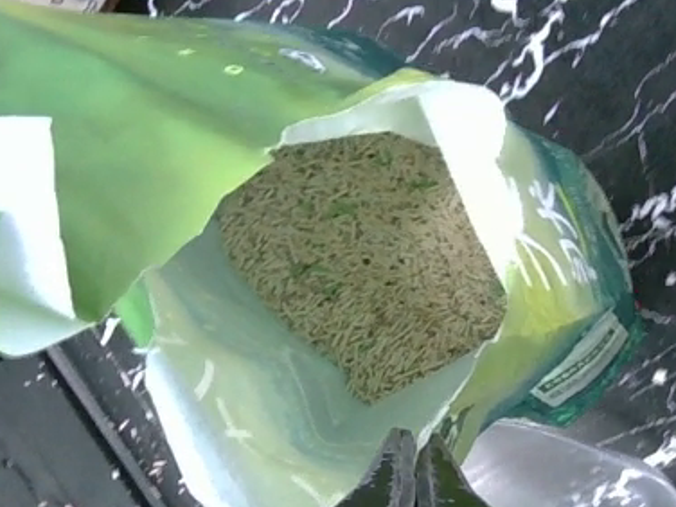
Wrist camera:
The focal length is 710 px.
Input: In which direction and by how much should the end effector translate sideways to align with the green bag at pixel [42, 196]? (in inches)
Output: 2.1 to the left
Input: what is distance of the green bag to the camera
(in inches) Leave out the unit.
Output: 3.9
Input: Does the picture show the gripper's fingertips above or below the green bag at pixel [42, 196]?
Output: below
